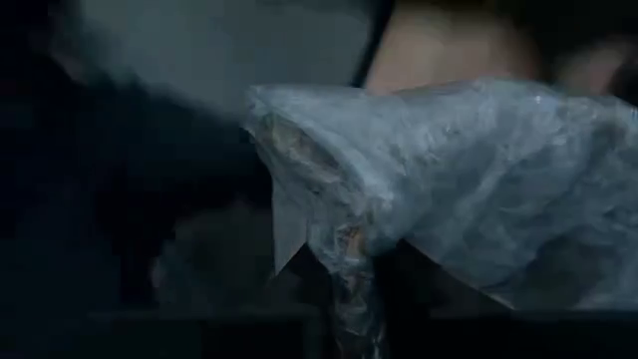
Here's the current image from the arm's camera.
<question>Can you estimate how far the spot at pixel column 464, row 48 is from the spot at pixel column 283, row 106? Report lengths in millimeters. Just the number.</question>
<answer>472</answer>
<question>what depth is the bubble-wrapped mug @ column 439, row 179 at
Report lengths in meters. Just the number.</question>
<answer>0.095</answer>
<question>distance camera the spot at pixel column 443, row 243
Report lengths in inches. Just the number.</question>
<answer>4.1</answer>
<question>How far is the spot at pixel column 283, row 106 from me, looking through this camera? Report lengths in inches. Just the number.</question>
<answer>3.7</answer>
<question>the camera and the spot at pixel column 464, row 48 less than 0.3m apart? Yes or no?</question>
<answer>No.</answer>
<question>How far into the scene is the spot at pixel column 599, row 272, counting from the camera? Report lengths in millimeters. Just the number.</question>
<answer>126</answer>
